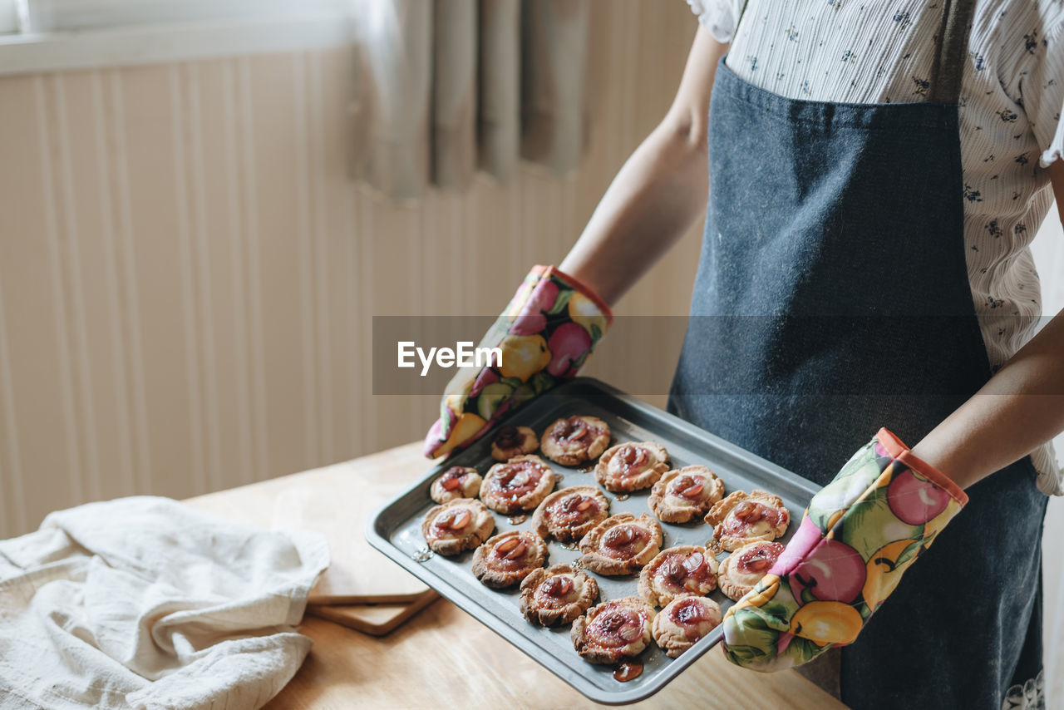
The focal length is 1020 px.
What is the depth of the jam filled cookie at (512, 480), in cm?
101.7
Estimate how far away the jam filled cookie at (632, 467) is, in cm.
101.9
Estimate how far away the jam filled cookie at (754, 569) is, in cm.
86.3
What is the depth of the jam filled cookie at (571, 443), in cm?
106.9
